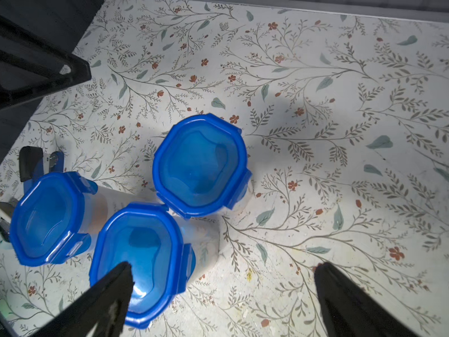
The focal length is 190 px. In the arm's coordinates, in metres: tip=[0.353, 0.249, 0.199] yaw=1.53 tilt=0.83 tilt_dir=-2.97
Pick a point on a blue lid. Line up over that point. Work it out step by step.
Blue lid: at (202, 173)
Going straight down, the gripper lands at: (257, 250)
Offset right in the image ~ -0.036 m
Offset up in the image ~ 0.067 m
Image right, in the arm's axes = (cos(yaw), sin(yaw)) = (cos(1.53), sin(1.53)) = (0.041, 0.999)
Image up, in the arm's axes = (-sin(yaw), cos(yaw)) = (-0.999, 0.041)
Move = offset right * image right + offset up * image up = -0.036 * (0.041, 0.999) + 0.067 * (-0.999, 0.041) = (-0.068, -0.033) m
Goal = tip + move = (0.353, 0.249) + (-0.068, -0.033) = (0.285, 0.216) m
Length of the move = sqrt((-0.068)**2 + (-0.033)**2) = 0.076 m
Already lined up (within 0.02 m)? 0.076 >= 0.02, so no
